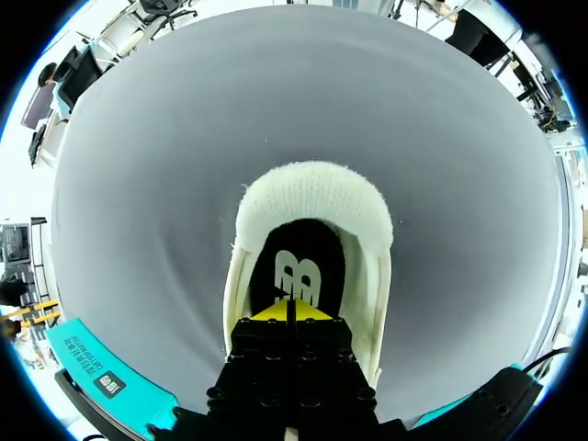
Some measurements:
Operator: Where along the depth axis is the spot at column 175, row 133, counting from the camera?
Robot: 0.169 m.
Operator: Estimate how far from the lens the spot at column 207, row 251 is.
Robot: I'd say 0.166 m.
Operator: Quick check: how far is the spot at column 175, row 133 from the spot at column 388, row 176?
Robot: Roughly 0.221 m in a straight line.
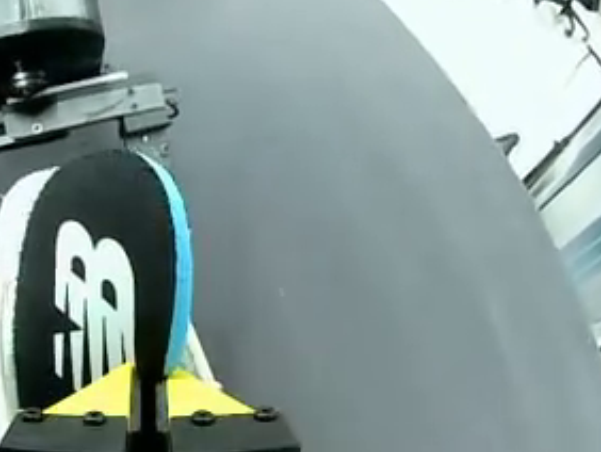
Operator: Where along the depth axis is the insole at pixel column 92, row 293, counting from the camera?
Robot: 0.113 m.
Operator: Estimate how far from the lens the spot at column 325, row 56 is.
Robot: I'd say 0.403 m.
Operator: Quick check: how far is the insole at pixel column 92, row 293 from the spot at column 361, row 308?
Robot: Roughly 0.200 m in a straight line.
